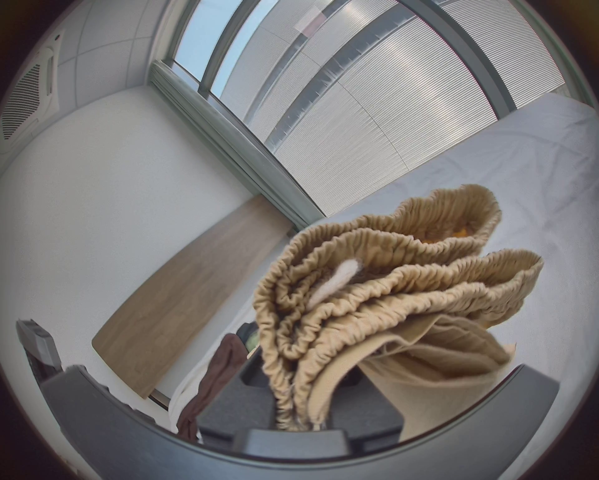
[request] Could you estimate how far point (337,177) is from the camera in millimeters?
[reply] 1028
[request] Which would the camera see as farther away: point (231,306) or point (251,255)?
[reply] point (251,255)
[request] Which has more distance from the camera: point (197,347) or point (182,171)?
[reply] point (182,171)
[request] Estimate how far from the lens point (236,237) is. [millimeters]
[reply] 1032
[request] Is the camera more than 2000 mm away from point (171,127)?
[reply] No
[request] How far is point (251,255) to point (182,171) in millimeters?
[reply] 843
